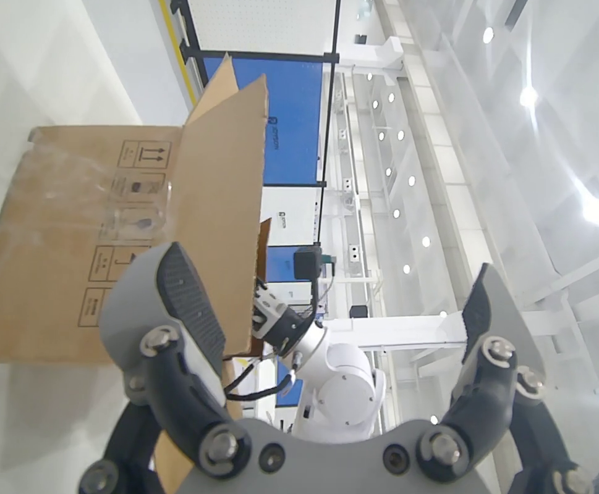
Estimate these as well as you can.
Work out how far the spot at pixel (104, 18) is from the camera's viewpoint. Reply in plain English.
About 1.38 metres.
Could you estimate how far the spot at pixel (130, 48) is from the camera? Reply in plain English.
1.60 metres from the camera.
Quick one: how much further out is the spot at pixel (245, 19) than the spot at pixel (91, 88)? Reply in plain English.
Approximately 1.64 metres.
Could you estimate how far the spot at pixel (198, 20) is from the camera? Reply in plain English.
The camera is 2.08 metres from the spot at pixel (198, 20).
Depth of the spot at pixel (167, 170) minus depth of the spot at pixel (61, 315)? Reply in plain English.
Something like 0.06 metres.
